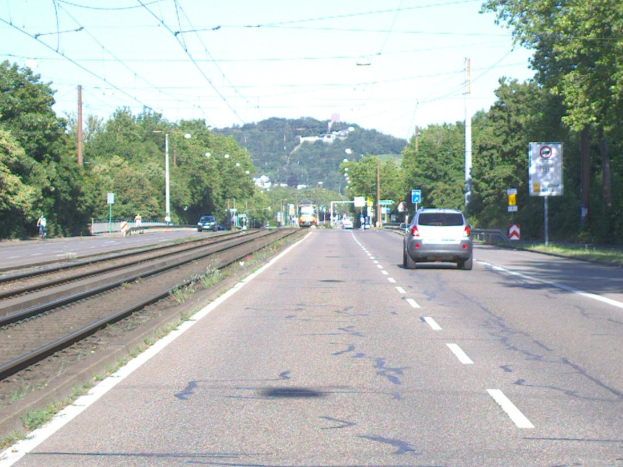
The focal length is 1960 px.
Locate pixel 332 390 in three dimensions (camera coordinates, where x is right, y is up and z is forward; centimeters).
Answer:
(18, -133, 1666)

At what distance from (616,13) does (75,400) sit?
2344 inches

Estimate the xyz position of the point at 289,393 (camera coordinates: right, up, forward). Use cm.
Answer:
(-18, -133, 1635)

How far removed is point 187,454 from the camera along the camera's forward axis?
1223cm

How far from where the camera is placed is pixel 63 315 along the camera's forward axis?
30363 mm

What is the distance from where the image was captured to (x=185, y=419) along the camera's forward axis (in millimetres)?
14241

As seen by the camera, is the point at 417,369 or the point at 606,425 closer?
the point at 606,425

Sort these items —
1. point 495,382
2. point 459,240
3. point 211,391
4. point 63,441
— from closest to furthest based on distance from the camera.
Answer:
point 63,441 < point 211,391 < point 495,382 < point 459,240

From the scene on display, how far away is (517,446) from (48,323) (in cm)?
1675

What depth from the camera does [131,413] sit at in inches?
581

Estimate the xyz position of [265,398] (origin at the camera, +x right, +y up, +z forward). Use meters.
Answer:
(-0.37, -1.33, 15.94)

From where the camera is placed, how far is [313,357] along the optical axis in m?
20.2

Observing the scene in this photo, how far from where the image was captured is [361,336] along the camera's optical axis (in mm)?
23903

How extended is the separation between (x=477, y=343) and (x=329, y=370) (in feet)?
14.4

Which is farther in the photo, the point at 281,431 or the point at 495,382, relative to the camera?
the point at 495,382

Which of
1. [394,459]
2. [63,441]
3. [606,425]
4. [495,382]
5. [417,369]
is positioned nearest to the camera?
[394,459]

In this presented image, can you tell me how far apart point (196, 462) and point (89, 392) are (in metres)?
4.12

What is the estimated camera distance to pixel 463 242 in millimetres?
52997

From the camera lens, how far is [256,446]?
12.7 m

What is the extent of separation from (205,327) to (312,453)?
42.3ft

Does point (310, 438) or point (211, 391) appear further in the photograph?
point (211, 391)

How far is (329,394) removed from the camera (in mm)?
16396

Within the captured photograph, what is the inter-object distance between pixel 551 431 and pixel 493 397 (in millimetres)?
2419
